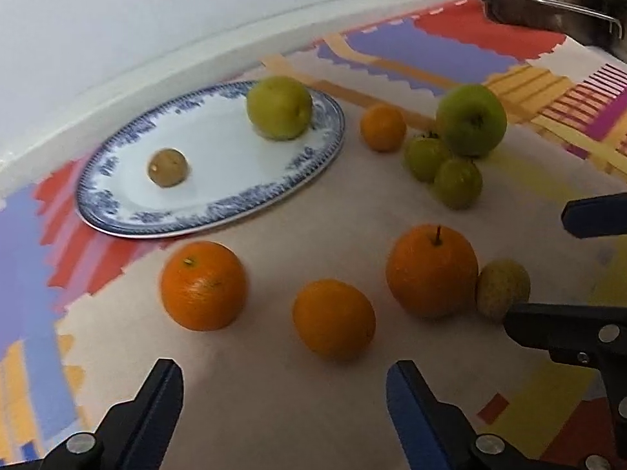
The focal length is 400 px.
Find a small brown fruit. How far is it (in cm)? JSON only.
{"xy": [168, 166], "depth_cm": 26.5}
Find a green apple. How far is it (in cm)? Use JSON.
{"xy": [471, 120], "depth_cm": 22.0}
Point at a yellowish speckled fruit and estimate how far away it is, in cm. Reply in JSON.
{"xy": [502, 288], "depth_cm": 14.9}
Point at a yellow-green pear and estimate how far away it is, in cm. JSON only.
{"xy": [279, 107], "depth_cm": 26.7}
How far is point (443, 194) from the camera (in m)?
0.208
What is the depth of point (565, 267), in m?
0.169
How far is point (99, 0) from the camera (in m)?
0.282
